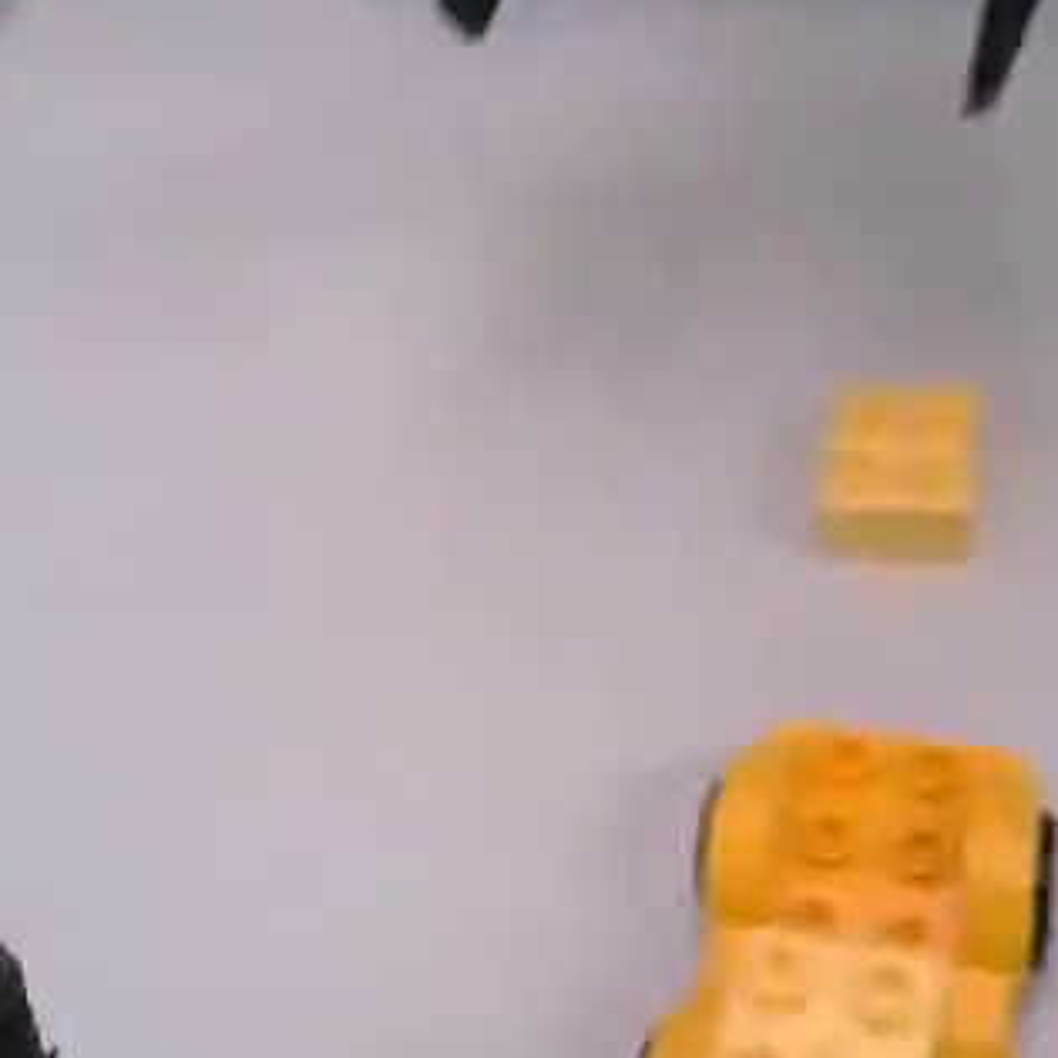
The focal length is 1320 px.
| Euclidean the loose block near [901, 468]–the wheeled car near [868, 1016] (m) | 0.124 |
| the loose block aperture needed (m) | 0.035 |
